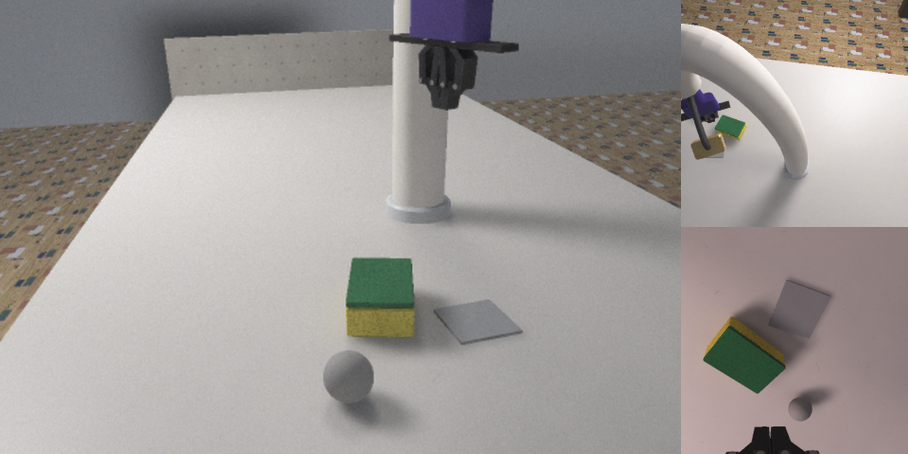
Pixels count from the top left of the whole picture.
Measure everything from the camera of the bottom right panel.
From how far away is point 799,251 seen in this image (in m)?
0.282

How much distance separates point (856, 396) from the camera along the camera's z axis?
15.87 inches

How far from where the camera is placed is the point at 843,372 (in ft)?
1.226

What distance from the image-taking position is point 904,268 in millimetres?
312

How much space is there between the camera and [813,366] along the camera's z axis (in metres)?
0.359

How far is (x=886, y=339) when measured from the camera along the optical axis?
356mm

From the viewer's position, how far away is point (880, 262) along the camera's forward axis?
0.304 m

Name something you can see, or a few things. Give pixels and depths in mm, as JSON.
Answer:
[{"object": "ball", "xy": [800, 409], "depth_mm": 354}, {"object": "tile", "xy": [798, 309], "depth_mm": 310}, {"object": "sponge", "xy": [744, 356], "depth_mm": 291}]
